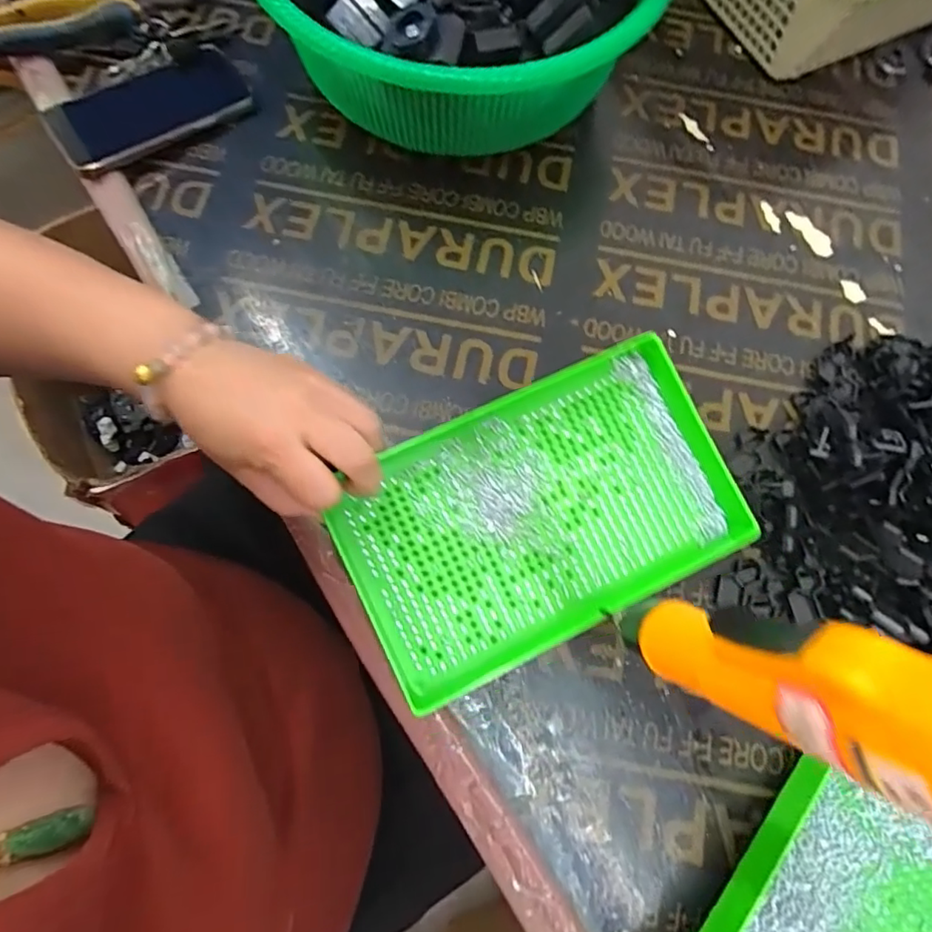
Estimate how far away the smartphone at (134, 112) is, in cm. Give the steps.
Edges: (59, 147), (242, 76)
Physical size across the view ≈ 17.0 cm
Apparent size = √((242 − 59)² + (147 − 76)²) = 196 px
Focal length ≈ 580 px
Distance from the camera = focal length × physical size ÷ apparent size = 580 × 17.0 ÷ 196 = 50.3 cm
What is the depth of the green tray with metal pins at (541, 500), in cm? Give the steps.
Edges: (360, 603), (703, 422)
Physical size across the view ≈ 24.8 cm
Apparent size = √((703 − 360)² + (603 − 422)²) = 388 px
Distance from the camera = focal length × physical size ÷ apparent size = 580 × 24.8 ÷ 388 = 37.1 cm
